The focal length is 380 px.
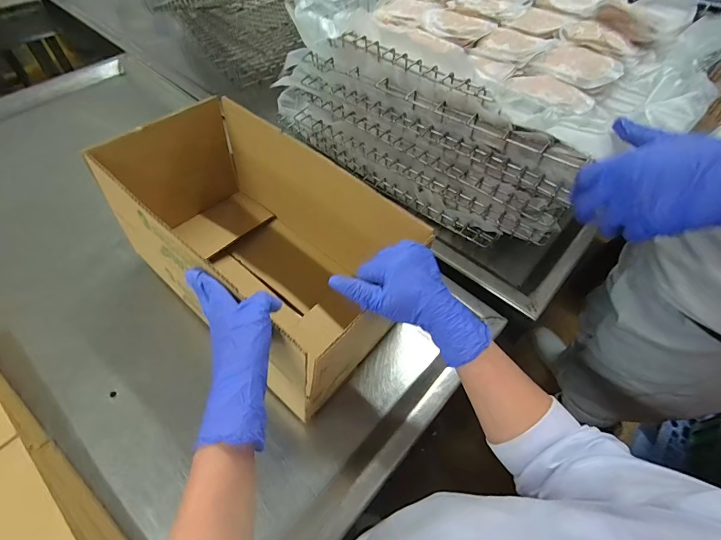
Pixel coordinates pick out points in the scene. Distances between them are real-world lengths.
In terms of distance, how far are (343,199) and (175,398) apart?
0.354 metres

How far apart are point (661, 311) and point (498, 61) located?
0.441 meters

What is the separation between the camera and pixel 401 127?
61.8cm

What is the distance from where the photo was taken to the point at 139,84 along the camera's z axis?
3.080 ft

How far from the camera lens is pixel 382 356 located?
0.547m

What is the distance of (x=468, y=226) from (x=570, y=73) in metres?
0.249

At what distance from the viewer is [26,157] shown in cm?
82.5

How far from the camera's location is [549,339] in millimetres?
1451

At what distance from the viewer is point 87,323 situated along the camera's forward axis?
0.564m

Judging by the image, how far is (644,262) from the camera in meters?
0.599

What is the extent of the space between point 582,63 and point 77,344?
80.3cm

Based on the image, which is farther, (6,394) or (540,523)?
(6,394)

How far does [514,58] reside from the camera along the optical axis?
0.526 m

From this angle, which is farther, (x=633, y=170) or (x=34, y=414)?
(x=34, y=414)

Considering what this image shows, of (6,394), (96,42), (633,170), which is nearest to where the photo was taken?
(633,170)

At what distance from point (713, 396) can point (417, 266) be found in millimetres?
535

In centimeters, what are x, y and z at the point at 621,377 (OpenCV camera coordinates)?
(46.5, 19.2, 67.5)

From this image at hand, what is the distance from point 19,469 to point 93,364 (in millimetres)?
154

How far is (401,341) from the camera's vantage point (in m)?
0.568

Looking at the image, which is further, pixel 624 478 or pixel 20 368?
pixel 20 368

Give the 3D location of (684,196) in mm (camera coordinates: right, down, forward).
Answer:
(256, -58, 299)

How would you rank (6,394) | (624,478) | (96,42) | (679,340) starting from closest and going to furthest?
(624,478)
(6,394)
(679,340)
(96,42)

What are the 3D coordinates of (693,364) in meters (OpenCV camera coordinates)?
(0.482, 0.137, 0.548)
